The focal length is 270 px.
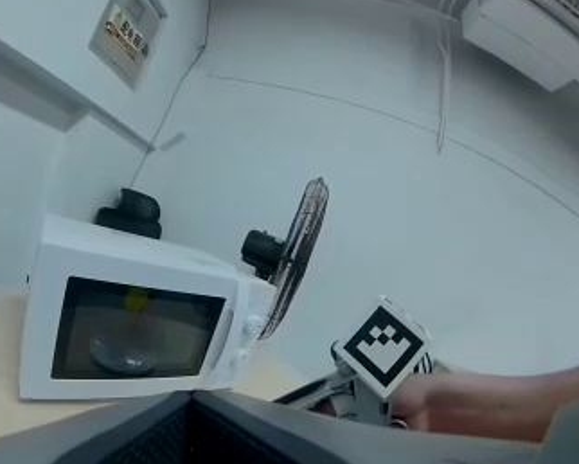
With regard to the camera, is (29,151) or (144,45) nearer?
(29,151)

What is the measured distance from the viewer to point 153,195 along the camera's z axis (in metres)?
1.669

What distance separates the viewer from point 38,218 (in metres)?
0.919

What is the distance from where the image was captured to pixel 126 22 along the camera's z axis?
1.039m

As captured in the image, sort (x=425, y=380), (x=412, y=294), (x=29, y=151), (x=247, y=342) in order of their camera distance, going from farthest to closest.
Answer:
(x=412, y=294)
(x=29, y=151)
(x=247, y=342)
(x=425, y=380)

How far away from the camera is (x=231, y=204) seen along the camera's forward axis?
5.595 ft

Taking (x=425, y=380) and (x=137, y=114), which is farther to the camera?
(x=137, y=114)

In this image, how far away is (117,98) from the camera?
112.3 centimetres

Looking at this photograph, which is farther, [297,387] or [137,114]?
[137,114]

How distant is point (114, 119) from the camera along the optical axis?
3.816 ft

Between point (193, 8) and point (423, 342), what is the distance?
223.0cm

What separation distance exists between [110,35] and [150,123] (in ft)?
1.992

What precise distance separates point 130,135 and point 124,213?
472mm

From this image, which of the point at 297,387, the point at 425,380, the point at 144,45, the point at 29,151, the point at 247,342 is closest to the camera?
the point at 425,380

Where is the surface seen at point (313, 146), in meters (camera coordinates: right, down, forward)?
(0.166, -0.536, 1.777)

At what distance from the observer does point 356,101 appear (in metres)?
1.821

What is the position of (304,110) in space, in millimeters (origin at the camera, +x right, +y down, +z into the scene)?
(129, -785, 1791)

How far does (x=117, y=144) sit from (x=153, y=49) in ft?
2.041

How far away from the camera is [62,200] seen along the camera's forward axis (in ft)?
3.241

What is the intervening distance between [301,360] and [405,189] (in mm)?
1255

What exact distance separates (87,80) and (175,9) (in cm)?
89.7

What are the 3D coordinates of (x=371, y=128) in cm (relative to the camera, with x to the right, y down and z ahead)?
(54.7, -65.8, 181.6)

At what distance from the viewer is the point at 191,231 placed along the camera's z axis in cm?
167.1
